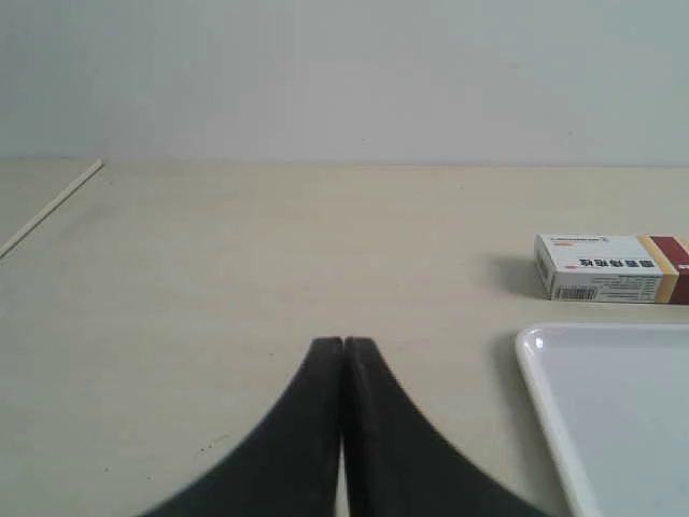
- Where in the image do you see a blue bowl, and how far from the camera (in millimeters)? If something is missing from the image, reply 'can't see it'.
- can't see it
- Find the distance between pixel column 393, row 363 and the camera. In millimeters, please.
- About 386 millimeters from the camera.
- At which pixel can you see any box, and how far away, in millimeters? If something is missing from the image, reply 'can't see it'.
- column 614, row 268, 426 millimeters
